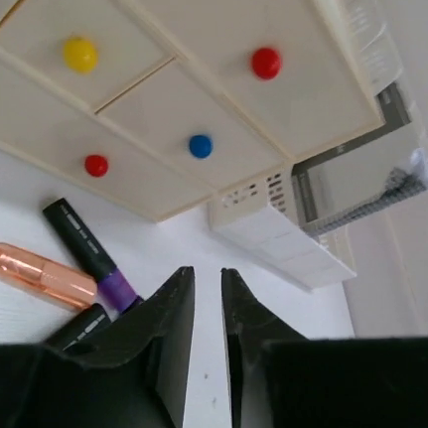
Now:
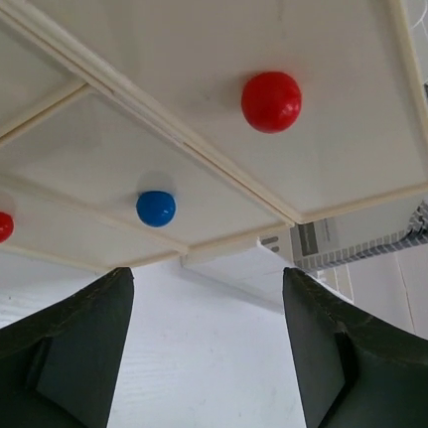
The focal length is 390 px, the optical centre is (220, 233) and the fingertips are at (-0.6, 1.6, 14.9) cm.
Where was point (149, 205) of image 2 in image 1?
[196, 144]
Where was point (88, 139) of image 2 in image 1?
[168, 94]
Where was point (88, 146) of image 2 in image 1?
[168, 99]
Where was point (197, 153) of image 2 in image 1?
[227, 100]
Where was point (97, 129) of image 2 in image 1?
[174, 87]
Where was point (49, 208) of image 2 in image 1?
[133, 151]
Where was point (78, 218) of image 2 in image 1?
[149, 162]
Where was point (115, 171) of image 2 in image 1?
[178, 119]
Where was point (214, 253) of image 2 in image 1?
[234, 213]
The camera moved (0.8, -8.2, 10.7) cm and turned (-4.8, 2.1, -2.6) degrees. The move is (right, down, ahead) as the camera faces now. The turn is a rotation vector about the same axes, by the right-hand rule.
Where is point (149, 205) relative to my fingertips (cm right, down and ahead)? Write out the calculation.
Same point in image 1: (196, 144)
Lens distortion: small
With the camera's turn undone = (196, 144) rotated by (4.8, -2.1, 2.6) degrees = (186, 107)
Shift in y = 107 − 205 = -98 px
Pixels from centre = 107 − 233 = -126 px
Depth = (focal length × move down − pixels from centre × move ahead) / shift = (390 × (-8.2) − (-126) × 10.7) / (-98) = (-3198 − (-1348.2)) / (-98) = -1849.8 / (-98) = 18.9 cm
Right of the camera = (x − centre x) × depth / focal length = (149 − 220) × 18.9 / 390 = -3.4 cm
Down from the camera = (y − centre y) × depth / focal length = (205 − 233) × 18.9 / 390 = -1.4 cm
From the fingertips = (right, down, depth) − fingertips = (-3.4, -1.4, 18.9) − (-0.6, 1.6, 14.9) = (-2.8, -3.0, 4.0) cm
Would closing now pinch that exact spot? no
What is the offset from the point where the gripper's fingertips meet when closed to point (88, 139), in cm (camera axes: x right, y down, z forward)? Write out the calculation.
Same point in image 1: (168, 94)
Lens distortion: small
With the camera's turn undone = (168, 94) rotated by (4.8, -2.1, 2.6) degrees = (159, 52)
Shift in y = 52 − 139 = -87 px
Pixels from centre = 52 − 233 = -181 px
Depth = (focal length × move down − pixels from centre × move ahead) / shift = (390 × (-8.2) − (-181) × 10.7) / (-87) = (-3198 − (-1936.7)) / (-87) = -1261.3 / (-87) = 14.5 cm
Right of the camera = (x − centre x) × depth / focal length = (88 − 220) × 14.5 / 390 = -4.9 cm
Down from the camera = (y − centre y) × depth / focal length = (139 − 233) × 14.5 / 390 = -3.5 cm
From the fingertips = (right, down, depth) − fingertips = (-4.9, -3.5, 14.5) − (-0.6, 1.6, 14.9) = (-4.3, -5.1, -0.4) cm
Would closing now pinch that exact spot? no
